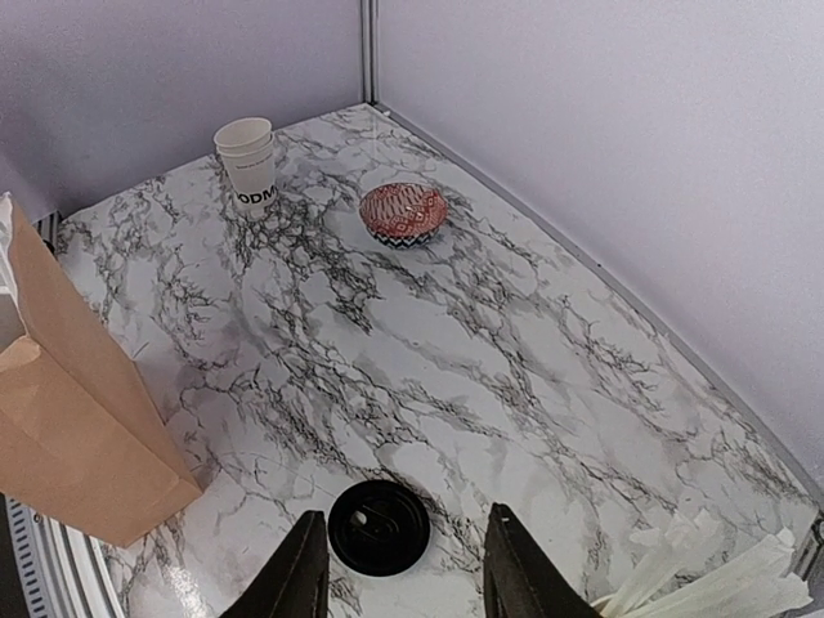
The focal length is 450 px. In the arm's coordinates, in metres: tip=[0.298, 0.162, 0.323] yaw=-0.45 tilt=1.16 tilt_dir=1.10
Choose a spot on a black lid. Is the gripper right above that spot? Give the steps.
Black lid: at (379, 520)
Spot straight below the gripper: (389, 598)
Offset right in the image: about -0.010 m
Offset up in the image: about 0.073 m
Image right, in the arm's axes = (cos(yaw), sin(yaw)) = (cos(-0.45), sin(-0.45)) = (0.900, -0.435)
Image up, in the arm's axes = (-sin(yaw), cos(yaw)) = (0.435, 0.900)
Move = offset right * image right + offset up * image up = -0.010 * (0.900, -0.435) + 0.073 * (0.435, 0.900) = (0.023, 0.070) m
Goal = tip + move = (0.298, 0.162) + (0.023, 0.070) = (0.321, 0.232) m
Length of the move = sqrt(0.023^2 + 0.070^2) = 0.074 m
Lined up (within 0.02 m)? 0.074 >= 0.02, so no
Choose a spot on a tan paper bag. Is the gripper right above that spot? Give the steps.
Tan paper bag: at (90, 456)
Spot straight below the gripper: (389, 598)
Offset right in the image: about -0.217 m
Offset up in the image: about 0.062 m
Image right, in the arm's axes = (cos(yaw), sin(yaw)) = (cos(-0.45), sin(-0.45)) = (0.900, -0.435)
Image up, in the arm's axes = (-sin(yaw), cos(yaw)) = (0.435, 0.900)
Move = offset right * image right + offset up * image up = -0.217 * (0.900, -0.435) + 0.062 * (0.435, 0.900) = (-0.168, 0.150) m
Goal = tip + move = (0.298, 0.162) + (-0.168, 0.150) = (0.130, 0.312) m
Length of the move = sqrt((-0.168)^2 + 0.150^2) = 0.225 m
Lined up (within 0.02 m)? 0.225 >= 0.02, so no
